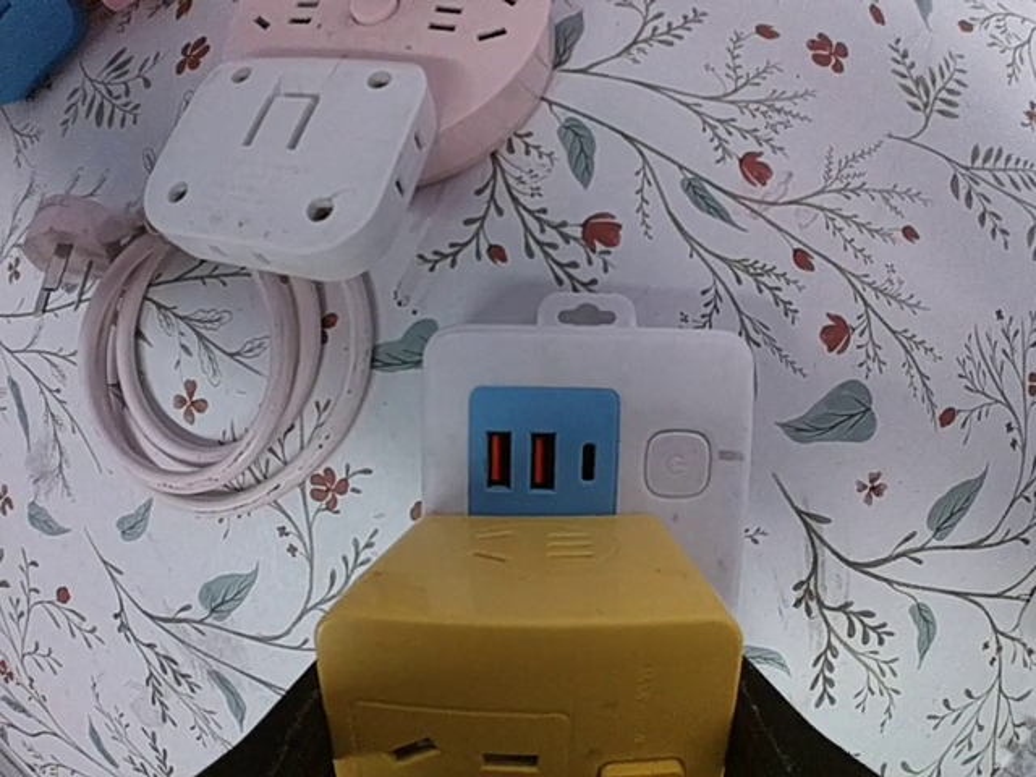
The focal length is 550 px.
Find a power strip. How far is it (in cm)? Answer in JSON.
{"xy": [573, 413], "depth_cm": 12.3}
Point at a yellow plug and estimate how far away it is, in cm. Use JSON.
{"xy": [502, 646], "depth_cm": 6.5}
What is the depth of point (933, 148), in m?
0.144
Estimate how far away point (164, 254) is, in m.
0.159
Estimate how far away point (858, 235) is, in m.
0.147
